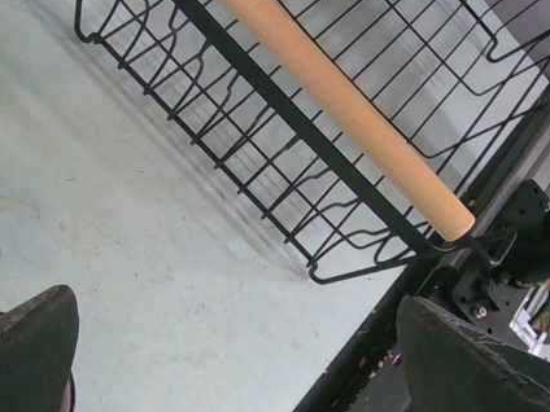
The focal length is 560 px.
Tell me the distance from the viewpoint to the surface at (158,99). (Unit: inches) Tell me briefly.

Relative to the camera, the surface at (158,99) sits at a depth of 17.5 inches.

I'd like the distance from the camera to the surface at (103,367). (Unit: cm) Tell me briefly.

The surface at (103,367) sits 36.9 centimetres from the camera.

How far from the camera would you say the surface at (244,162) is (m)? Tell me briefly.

The surface at (244,162) sits 0.473 metres from the camera.

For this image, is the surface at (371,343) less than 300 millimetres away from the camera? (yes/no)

No

